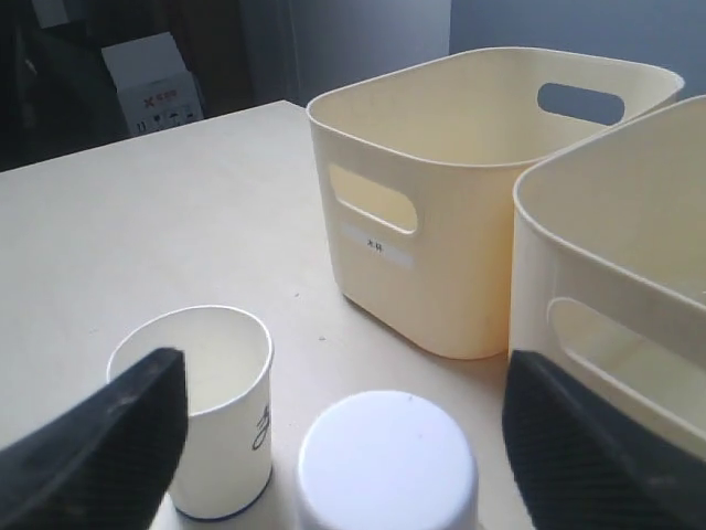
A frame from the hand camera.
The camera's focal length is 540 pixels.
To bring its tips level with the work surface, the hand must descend 162 millimetres.
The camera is 250 millimetres above the work surface.
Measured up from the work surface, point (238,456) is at 42 millimetres.
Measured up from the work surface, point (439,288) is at 60 millimetres.
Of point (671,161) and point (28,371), point (28,371) is lower.
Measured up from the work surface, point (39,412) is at 0 millimetres.
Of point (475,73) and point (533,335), point (475,73) is higher.
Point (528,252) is 126 millimetres above the work surface.
